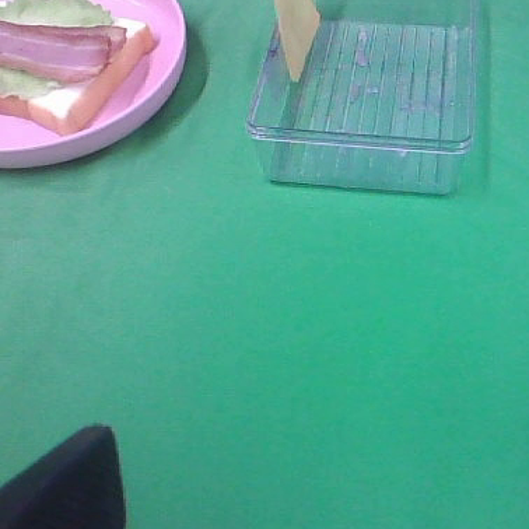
Input: Seen from my wrist camera, is the bacon at <65, 55> above or below my line, and how far?
[A] up: 0.046 meters
[B] down: 0.046 meters
Output: A
Input: From this vantage point, how far off is the bacon at <65, 55>?
[A] 0.475 meters
[B] 0.312 meters
[C] 0.205 meters
[D] 0.722 meters
Output: A
Input: In which lateral direction, left or right, does the bacon at <65, 55> sit relative to the gripper?
[A] left
[B] right
Output: A
